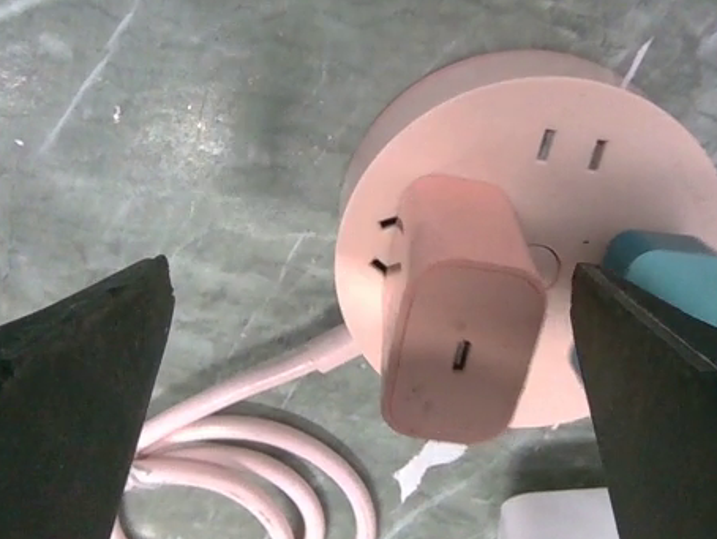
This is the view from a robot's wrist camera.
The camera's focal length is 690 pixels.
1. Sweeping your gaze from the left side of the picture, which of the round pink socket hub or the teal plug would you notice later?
the teal plug
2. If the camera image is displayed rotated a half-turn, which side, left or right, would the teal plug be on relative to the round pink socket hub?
left
